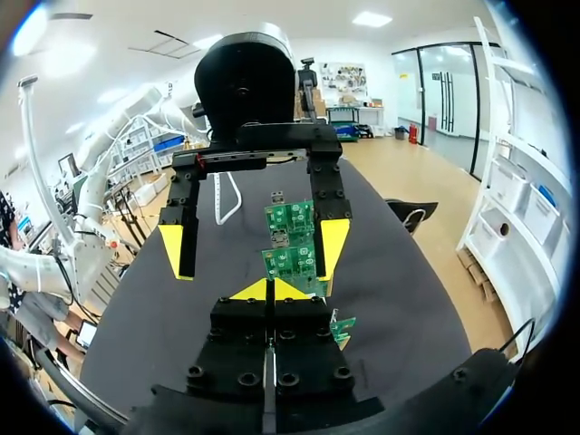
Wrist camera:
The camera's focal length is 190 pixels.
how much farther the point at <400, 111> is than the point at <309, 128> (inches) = 125.7
